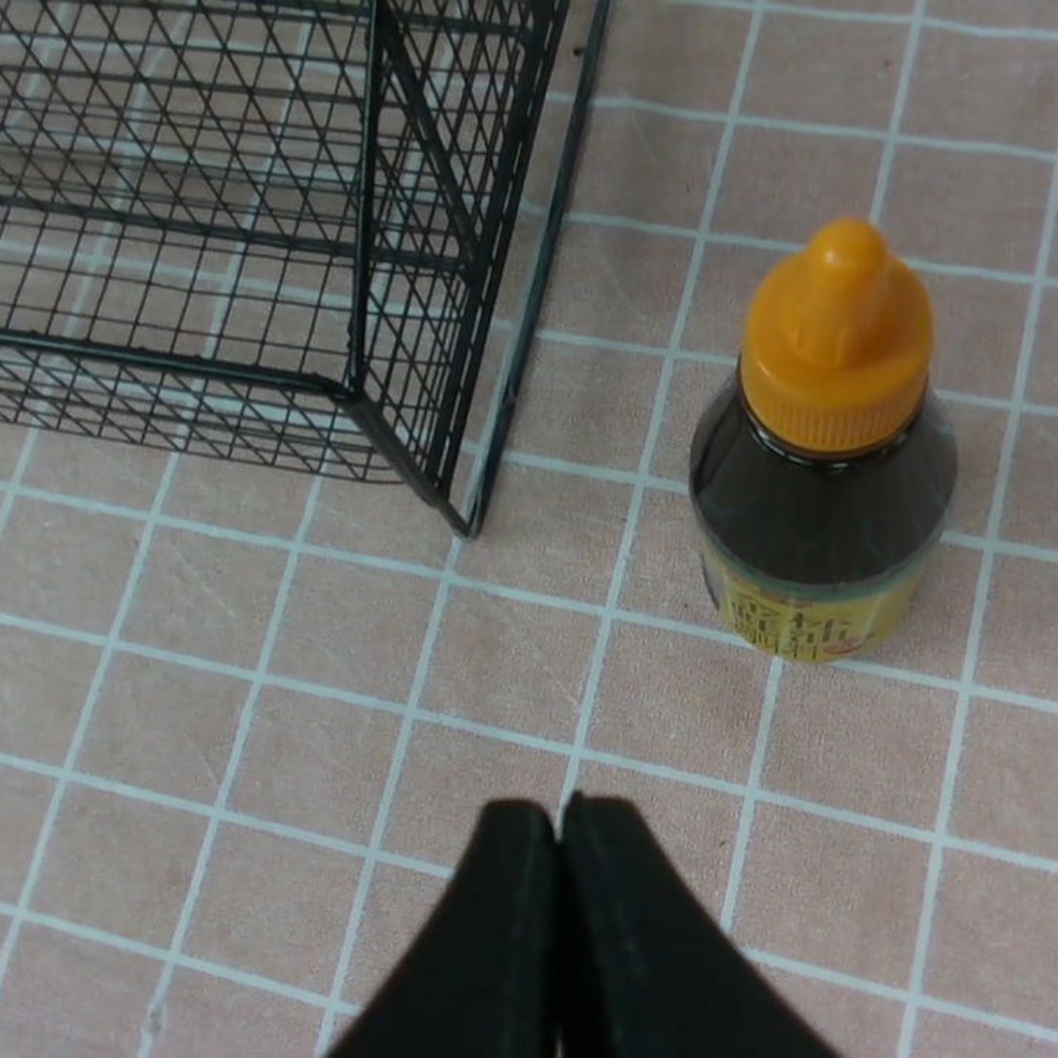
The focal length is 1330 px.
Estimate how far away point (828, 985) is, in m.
0.337
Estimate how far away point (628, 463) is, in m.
0.388
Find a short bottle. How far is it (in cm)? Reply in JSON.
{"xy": [820, 460], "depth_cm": 24.1}
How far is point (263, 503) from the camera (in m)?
0.405
